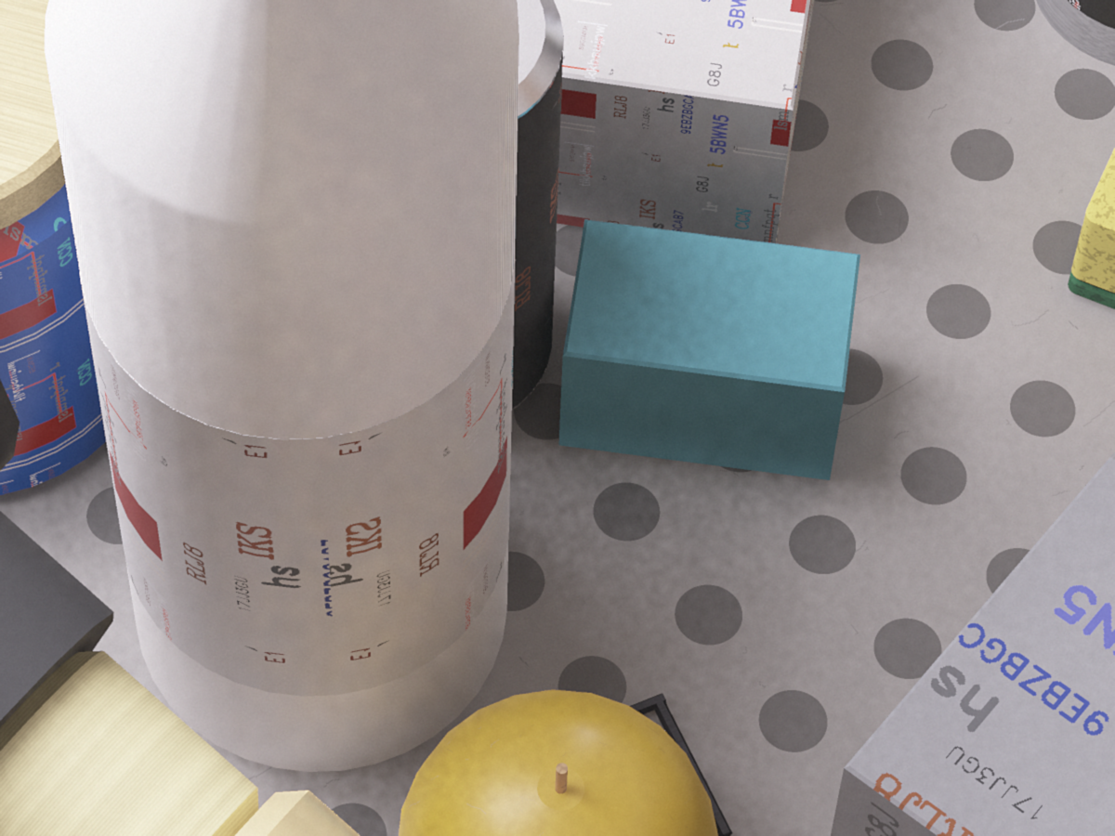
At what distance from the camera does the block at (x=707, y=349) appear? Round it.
91 cm
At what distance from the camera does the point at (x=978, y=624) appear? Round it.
82 cm
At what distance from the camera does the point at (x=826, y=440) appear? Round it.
93 cm
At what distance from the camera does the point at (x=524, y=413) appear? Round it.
95 cm
